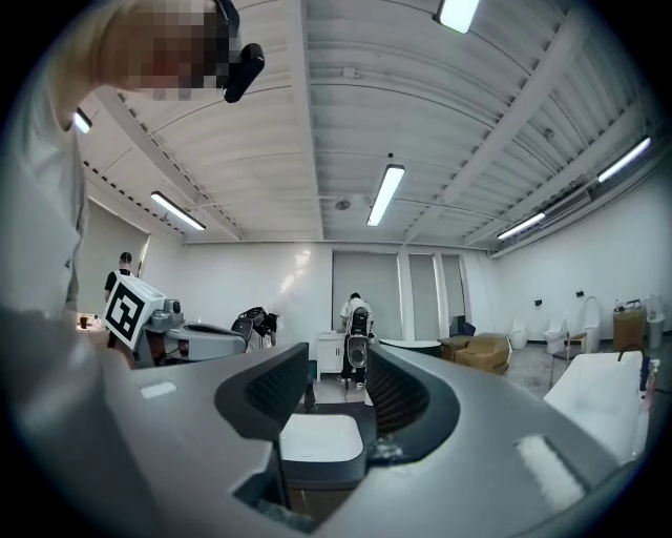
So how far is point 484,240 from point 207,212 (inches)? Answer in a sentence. A string stretched from point 484,240 to point 207,212 would measure 238.6 in.
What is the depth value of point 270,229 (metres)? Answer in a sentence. The depth of point 270,229 is 3.236 m.
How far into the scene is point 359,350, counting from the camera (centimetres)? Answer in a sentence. Measured from the camera, point 359,350 is 209.2 cm away.
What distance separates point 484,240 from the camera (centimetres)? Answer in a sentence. The estimated depth of point 484,240 from the camera is 318.4 cm.
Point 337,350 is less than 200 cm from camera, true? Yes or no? no
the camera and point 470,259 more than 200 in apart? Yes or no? no
